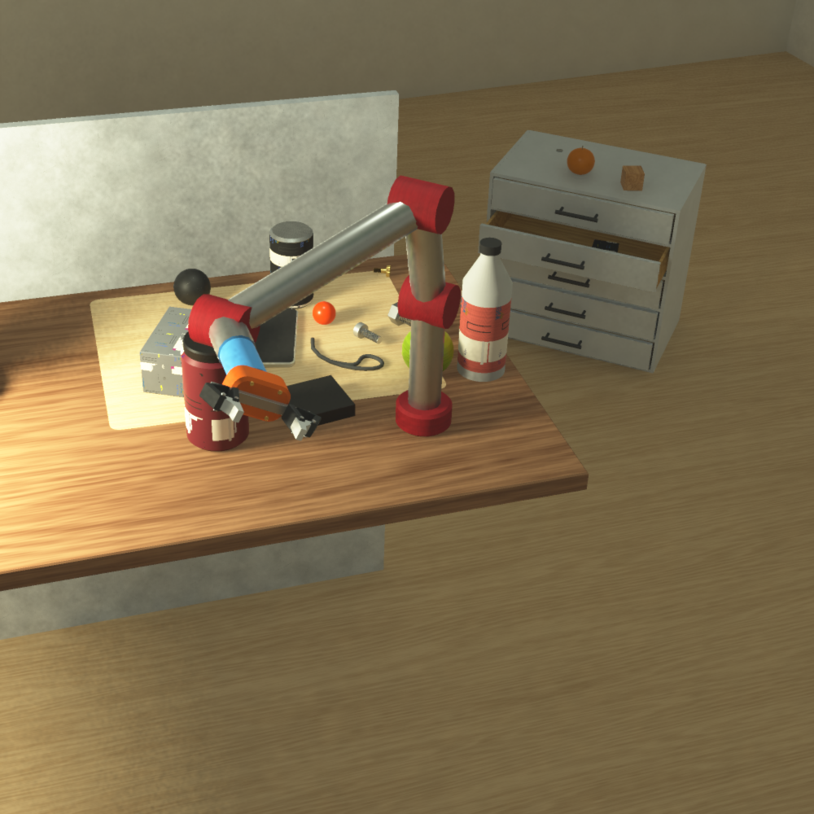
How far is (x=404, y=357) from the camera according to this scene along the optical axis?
1.906m

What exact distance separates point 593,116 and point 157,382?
3669 mm

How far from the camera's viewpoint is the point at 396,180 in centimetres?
159.2

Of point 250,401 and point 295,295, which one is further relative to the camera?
point 295,295

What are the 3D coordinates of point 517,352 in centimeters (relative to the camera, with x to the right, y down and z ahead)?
(31.0, -15.2, 375.4)

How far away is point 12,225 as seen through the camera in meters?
2.273

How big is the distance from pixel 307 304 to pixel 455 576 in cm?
108.7

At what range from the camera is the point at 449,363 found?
6.270 ft

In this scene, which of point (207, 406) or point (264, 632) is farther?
point (264, 632)

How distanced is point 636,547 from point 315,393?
56.82 inches

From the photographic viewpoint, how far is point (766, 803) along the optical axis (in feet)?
8.166

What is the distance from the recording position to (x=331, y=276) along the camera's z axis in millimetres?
1574

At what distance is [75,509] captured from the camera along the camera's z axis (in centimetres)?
165.2

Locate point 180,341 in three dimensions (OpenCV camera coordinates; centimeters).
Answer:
(-31.4, -9.1, 185.2)

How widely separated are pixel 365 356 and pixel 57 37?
314.5 centimetres

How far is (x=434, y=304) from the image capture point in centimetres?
168.9

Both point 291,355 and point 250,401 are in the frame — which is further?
point 291,355
